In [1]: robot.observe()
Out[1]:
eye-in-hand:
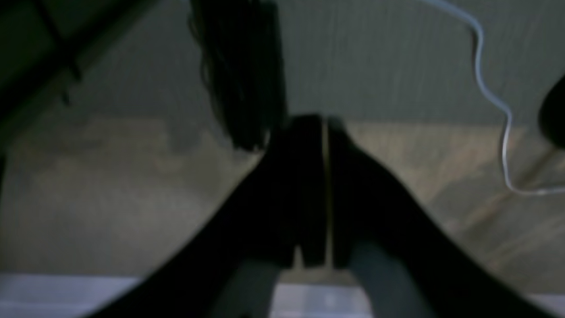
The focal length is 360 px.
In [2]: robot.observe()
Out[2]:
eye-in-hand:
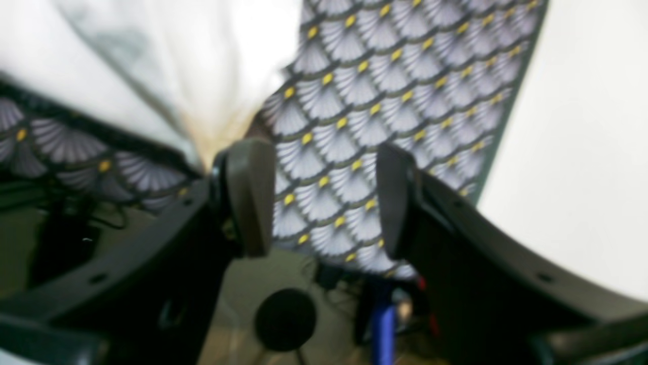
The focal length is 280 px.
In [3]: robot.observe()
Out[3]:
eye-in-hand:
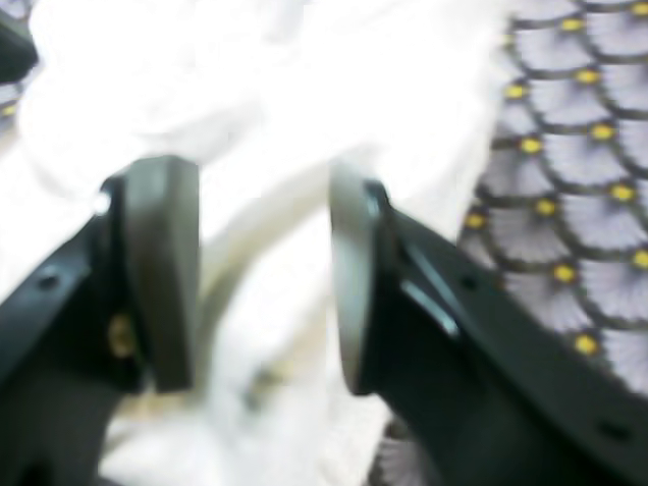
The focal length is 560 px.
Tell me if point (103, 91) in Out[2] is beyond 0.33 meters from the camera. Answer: no
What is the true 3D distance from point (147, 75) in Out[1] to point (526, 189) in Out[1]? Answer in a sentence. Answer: Point (147, 75) in Out[1] and point (526, 189) in Out[1] sit about 0.752 meters from each other.
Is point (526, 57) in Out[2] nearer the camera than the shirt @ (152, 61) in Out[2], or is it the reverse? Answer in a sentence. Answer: Of point (526, 57) in Out[2] and the shirt @ (152, 61) in Out[2], the lower depth value goes to the shirt @ (152, 61) in Out[2].
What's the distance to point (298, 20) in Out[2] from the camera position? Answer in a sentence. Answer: The range from the camera to point (298, 20) in Out[2] is 0.170 meters.
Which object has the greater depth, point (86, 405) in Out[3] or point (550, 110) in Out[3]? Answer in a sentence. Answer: For point (86, 405) in Out[3] versus point (550, 110) in Out[3], the deeper object is point (550, 110) in Out[3].
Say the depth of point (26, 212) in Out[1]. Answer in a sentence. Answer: Point (26, 212) in Out[1] appears at a camera distance of 0.836 meters.
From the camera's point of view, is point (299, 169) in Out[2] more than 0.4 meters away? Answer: no
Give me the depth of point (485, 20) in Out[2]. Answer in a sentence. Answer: From where the picture was taken, point (485, 20) in Out[2] is about 0.210 meters away.
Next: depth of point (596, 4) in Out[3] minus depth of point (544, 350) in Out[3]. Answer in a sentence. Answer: The depth of point (596, 4) in Out[3] minus the depth of point (544, 350) in Out[3] comes out to 0.191 meters.
